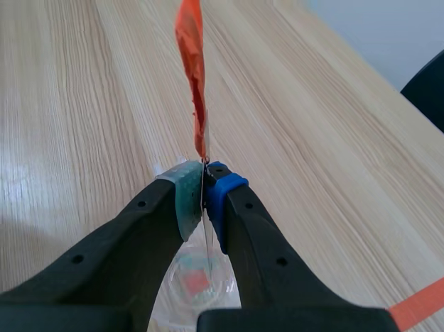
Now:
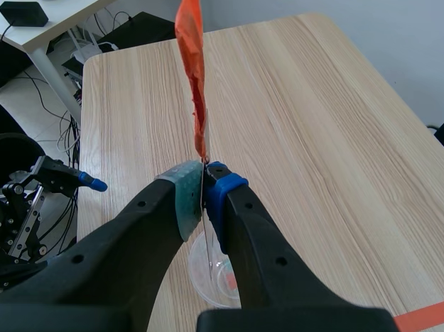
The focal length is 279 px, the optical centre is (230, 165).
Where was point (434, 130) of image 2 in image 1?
hidden
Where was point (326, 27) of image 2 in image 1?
out of view
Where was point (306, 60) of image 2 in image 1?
[260, 21]
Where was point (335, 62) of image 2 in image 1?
[292, 24]
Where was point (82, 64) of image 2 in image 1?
out of view
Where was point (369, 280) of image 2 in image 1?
[366, 260]
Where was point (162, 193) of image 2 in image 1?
on the gripper
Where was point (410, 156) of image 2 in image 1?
[384, 117]
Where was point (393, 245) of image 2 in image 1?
[385, 214]
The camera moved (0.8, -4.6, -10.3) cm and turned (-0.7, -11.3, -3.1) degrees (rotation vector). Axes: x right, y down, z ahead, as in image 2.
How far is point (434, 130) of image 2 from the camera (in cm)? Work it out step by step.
In image 1: hidden, so can't triangulate
Estimated depth ~ 64.6 cm
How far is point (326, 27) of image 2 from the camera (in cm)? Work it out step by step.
In image 1: out of view, so can't triangulate
Estimated depth ~ 66.7 cm
